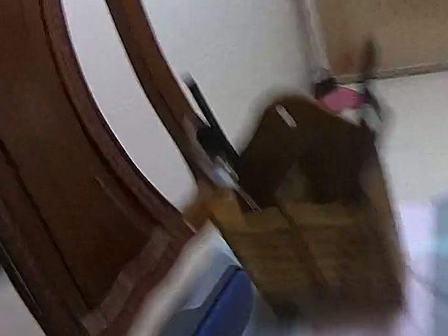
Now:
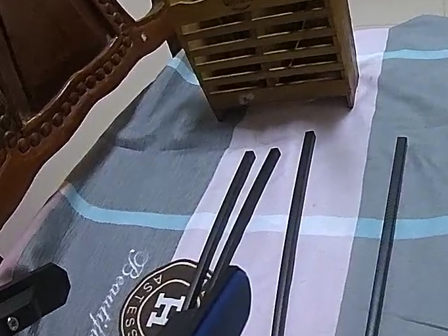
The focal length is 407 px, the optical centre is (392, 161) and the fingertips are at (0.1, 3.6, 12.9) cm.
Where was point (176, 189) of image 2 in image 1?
out of view
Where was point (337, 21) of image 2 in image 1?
[386, 239]
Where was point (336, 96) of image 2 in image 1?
[389, 300]
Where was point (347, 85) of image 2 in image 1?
[399, 290]
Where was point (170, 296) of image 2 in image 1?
out of view
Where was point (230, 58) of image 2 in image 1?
[283, 268]
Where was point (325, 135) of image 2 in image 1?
out of view
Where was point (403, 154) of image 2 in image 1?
out of view
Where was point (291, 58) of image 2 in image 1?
[344, 271]
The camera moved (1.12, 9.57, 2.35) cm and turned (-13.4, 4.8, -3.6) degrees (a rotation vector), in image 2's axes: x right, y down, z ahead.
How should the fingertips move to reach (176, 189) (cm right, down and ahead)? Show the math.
Match in image 1: out of view, so can't triangulate
Estimated depth ≈ 30.2 cm
Right of the camera ≈ -17.9 cm
Down from the camera ≈ 2.3 cm
From the fingertips = (right, down, depth) - fingertips = (-17.9, 2.3, 30.2) - (0.1, 3.6, 12.9) = (-18.0, -1.3, 17.3) cm
Would closing now pinch that exact spot? no
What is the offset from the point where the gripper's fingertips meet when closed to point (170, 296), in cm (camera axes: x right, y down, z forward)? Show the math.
Match in image 1: out of view, so can't triangulate
Estimated depth ≈ 22.3 cm
Right of the camera ≈ -14.4 cm
Down from the camera ≈ 8.7 cm
From the fingertips = (right, down, depth) - fingertips = (-14.4, 8.7, 22.3) - (0.1, 3.6, 12.9) = (-14.5, 5.1, 9.4) cm
Would closing now pinch that exact spot? no
